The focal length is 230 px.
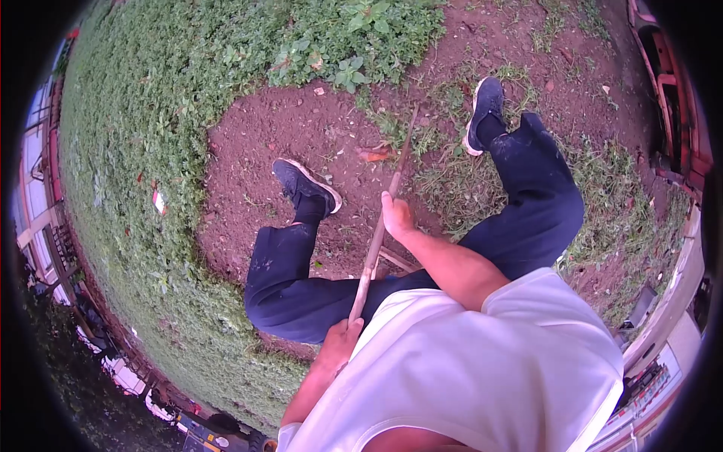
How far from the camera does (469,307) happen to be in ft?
1.078

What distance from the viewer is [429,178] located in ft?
2.406

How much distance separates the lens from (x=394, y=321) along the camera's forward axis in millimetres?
363

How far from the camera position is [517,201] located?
35.8 centimetres

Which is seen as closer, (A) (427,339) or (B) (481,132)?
(A) (427,339)

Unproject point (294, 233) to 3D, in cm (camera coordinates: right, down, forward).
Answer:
(-19.9, 2.7, 61.3)

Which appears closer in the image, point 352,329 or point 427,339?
point 427,339

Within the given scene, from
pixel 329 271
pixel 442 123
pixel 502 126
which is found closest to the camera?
pixel 502 126

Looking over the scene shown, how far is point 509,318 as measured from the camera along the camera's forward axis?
7.44 inches

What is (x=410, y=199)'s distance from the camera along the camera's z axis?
30.74 inches

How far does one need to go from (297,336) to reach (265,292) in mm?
127

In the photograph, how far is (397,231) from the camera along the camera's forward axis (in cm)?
51.5

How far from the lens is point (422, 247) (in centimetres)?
45.6

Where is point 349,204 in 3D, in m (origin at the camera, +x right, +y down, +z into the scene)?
(-0.062, -0.066, 0.805)

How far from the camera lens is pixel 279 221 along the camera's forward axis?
0.851 meters

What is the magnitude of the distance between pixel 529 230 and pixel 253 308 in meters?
0.559

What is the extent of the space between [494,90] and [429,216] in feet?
1.641

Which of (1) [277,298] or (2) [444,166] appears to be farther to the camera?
(2) [444,166]

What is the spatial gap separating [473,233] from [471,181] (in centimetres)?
31.1

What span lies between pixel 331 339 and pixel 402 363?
245mm

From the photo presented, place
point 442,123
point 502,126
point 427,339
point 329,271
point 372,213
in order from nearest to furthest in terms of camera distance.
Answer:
point 427,339 < point 502,126 < point 442,123 < point 372,213 < point 329,271

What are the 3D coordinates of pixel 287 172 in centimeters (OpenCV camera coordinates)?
(-25.4, -16.4, 69.6)

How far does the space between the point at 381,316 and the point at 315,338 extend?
18.5cm
